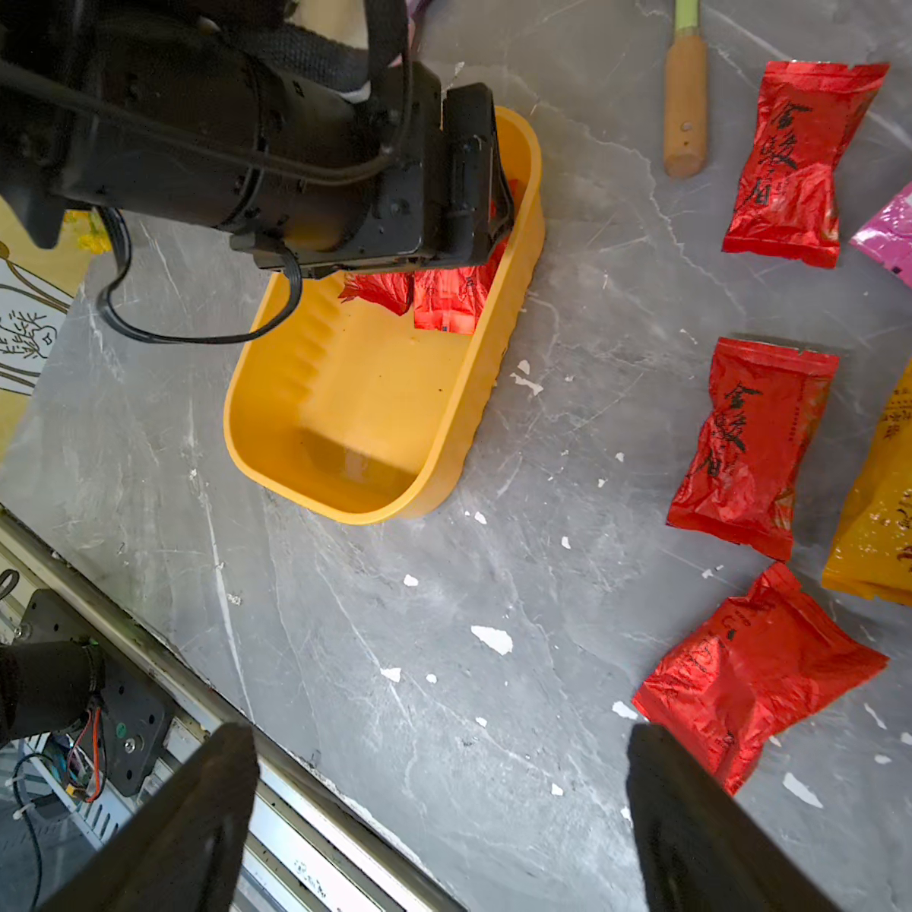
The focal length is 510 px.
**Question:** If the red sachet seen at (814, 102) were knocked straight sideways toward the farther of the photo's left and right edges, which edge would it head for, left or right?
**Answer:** left

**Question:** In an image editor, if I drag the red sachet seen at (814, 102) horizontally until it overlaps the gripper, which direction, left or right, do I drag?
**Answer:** left

